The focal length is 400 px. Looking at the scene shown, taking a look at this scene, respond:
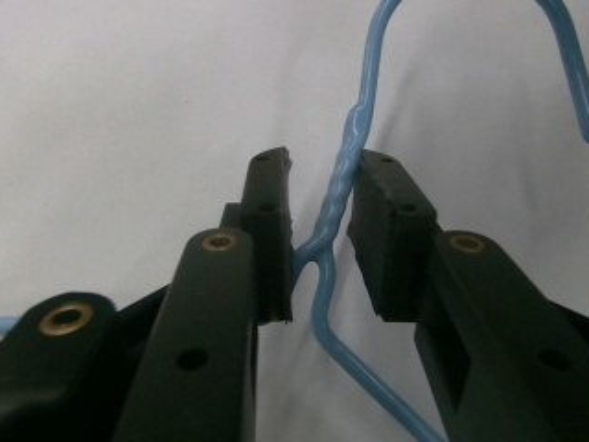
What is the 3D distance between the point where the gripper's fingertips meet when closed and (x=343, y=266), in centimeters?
3.0

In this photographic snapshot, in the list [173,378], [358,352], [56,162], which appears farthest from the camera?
[56,162]

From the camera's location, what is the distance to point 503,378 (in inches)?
1.88

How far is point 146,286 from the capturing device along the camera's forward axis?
12.6cm

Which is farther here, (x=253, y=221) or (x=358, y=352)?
(x=358, y=352)

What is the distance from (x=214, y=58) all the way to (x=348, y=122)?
0.060 metres

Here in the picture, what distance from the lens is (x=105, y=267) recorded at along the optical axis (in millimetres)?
128

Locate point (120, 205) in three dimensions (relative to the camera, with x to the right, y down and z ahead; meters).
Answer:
(-0.059, -0.005, 0.136)

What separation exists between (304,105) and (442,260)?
9.9 cm

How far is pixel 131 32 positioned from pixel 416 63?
0.116 metres

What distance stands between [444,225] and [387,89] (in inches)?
2.27

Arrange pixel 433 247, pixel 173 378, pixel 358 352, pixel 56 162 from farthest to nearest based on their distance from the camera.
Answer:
pixel 56 162 → pixel 358 352 → pixel 433 247 → pixel 173 378

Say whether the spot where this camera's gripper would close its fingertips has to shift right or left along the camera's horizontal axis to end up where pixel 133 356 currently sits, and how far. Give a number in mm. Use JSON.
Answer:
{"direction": "left", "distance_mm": 30}

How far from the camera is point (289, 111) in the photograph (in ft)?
0.489

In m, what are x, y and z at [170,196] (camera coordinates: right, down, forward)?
(-0.042, -0.009, 0.137)

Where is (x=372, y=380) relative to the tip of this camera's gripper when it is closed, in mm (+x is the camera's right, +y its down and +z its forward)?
(17, 51, 9)

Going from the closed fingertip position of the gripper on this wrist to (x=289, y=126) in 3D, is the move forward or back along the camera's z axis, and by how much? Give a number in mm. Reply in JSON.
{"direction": "forward", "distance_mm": 39}

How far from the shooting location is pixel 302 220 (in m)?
0.134

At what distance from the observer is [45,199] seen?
0.136 meters

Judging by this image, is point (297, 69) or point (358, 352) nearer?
point (358, 352)

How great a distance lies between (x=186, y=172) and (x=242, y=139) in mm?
23

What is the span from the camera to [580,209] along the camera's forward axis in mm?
137

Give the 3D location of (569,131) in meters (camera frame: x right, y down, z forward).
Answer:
(0.104, -0.034, 0.148)

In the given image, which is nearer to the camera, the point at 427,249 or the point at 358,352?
the point at 427,249

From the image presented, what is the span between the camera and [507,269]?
0.208 ft

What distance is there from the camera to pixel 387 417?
11.4cm

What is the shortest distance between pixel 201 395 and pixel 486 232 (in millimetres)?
119
